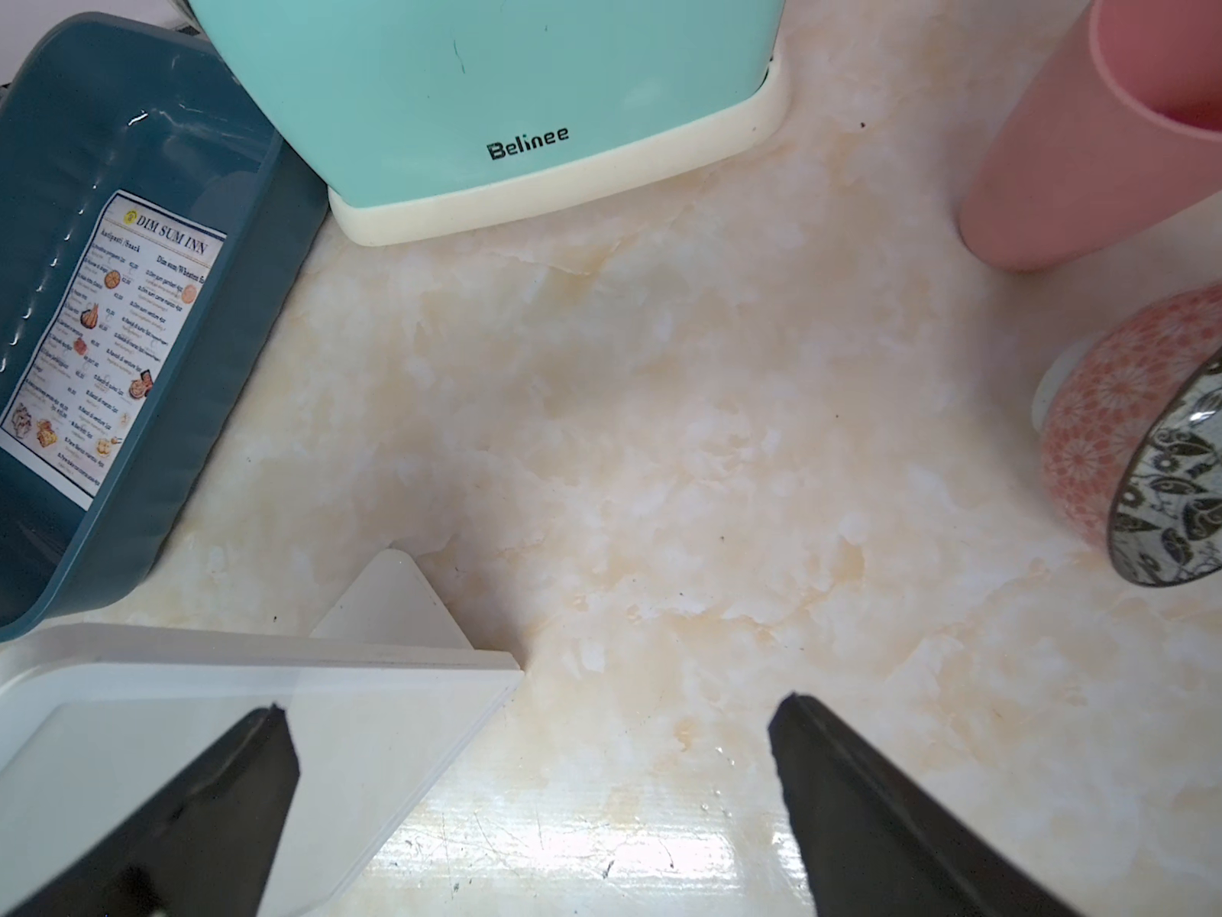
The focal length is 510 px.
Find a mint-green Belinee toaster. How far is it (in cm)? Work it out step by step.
Position in the image: (463, 112)
Endpoints: (273, 122), (780, 122)
Apparent span = 780 - 273 = 507 px
Actual span ≈ 26.8 cm
Distance from the camera = focal length · actual span / apparent span = 510 · 26.8 / 507 = 27.0 cm
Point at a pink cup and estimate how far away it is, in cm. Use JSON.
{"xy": [1079, 147], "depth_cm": 19.0}
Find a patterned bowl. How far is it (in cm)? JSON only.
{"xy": [1140, 475], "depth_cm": 17.3}
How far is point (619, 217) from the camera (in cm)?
32.1
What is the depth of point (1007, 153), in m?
0.223
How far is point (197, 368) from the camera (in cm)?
30.7
